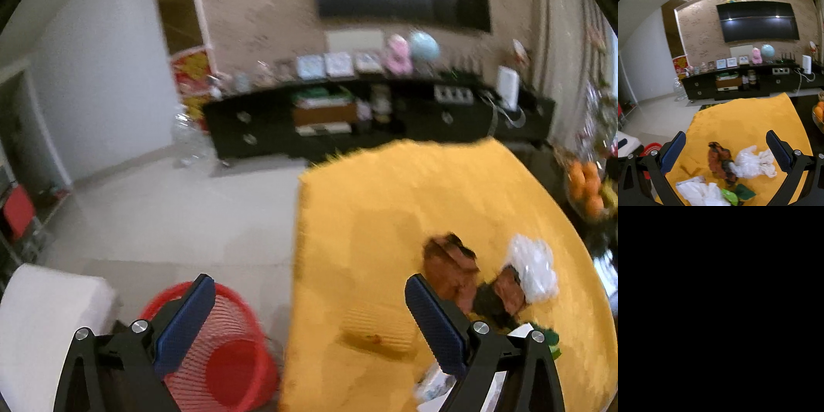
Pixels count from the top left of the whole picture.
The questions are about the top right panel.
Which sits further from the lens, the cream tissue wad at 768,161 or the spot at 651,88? the spot at 651,88
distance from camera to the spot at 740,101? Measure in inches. 22.0 in
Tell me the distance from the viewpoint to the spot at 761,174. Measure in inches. 8.2 in
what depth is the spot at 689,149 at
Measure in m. 0.351 m
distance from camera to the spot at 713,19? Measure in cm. 115.1 cm
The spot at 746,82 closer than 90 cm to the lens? nope
